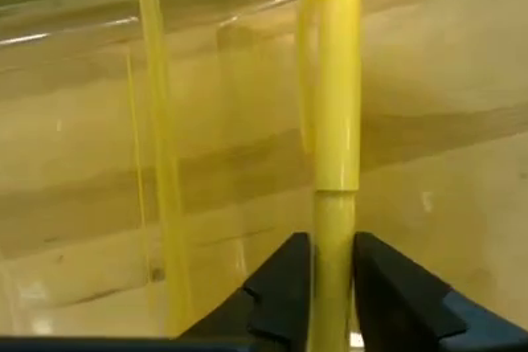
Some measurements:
fingertip aim correction toward the yellow pen at x=334, y=136 (cm; count right and up as positive):
[0, 3]
the yellow pen at x=334, y=136 range from camera (cm):
10
